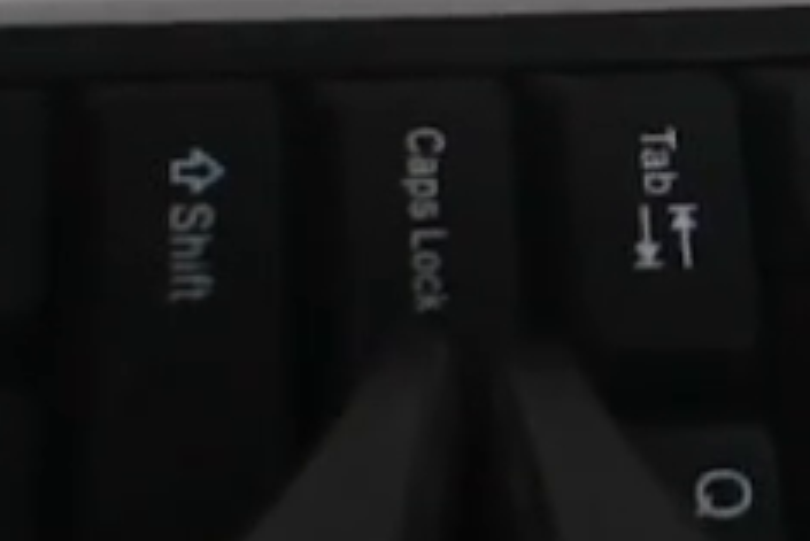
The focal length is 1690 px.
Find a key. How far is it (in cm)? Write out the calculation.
Location: (646, 149)
Opposite edges: (636, 77), (665, 351)
Size in the image = √((665 - 636)² + (351 - 77)²) = 276 px
Physical size ≈ 2.3 cm
Distance = focal length × physical size / size in the image = 1690 × 2.3 / 276 = 14.1 cm
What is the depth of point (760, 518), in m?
0.131
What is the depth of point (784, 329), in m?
0.137
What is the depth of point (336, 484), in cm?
9.2
